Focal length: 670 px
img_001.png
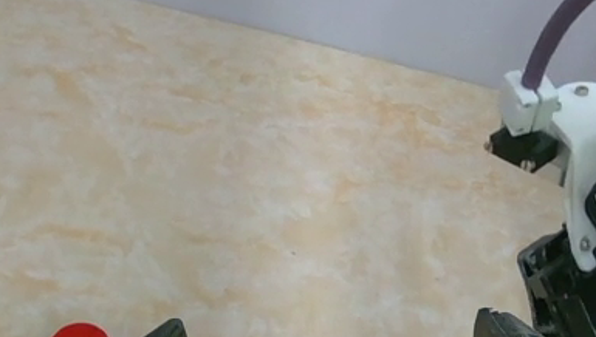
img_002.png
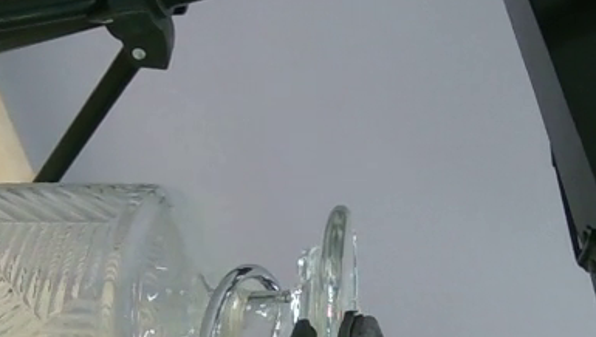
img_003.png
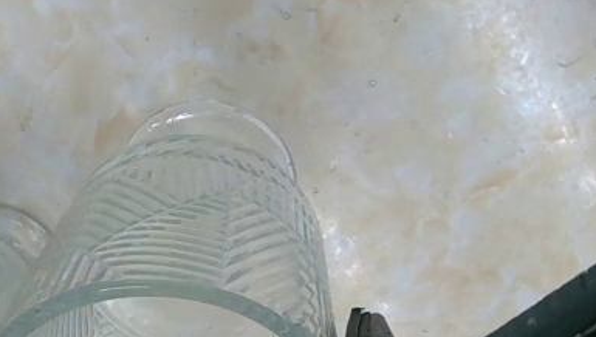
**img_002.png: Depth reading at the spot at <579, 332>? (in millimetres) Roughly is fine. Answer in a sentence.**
Looking through the camera, the spot at <579, 332> is about 724 mm away.

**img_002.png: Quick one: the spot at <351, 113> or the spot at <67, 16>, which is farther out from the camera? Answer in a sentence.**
When the spot at <67, 16> and the spot at <351, 113> are compared by camera distance, the farther is the spot at <351, 113>.

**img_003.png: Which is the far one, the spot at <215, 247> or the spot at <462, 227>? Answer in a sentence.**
Ranking the spot at <215, 247> and the spot at <462, 227> by depth, the farther comes out as the spot at <462, 227>.

